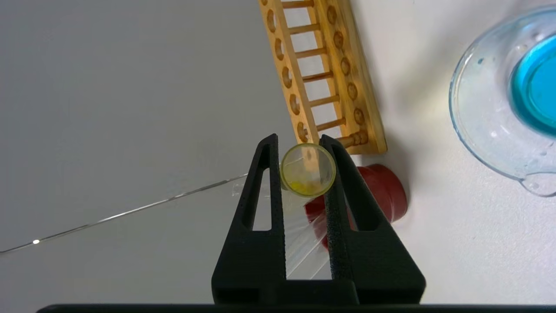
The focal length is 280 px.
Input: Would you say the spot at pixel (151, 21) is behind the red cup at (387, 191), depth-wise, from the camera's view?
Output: Yes
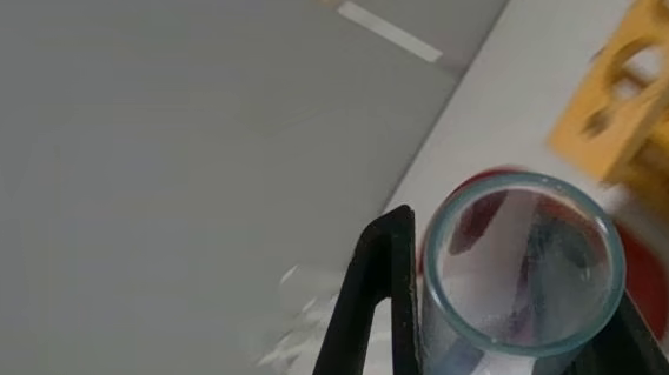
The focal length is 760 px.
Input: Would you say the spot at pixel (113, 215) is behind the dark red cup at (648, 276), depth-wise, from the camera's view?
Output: Yes
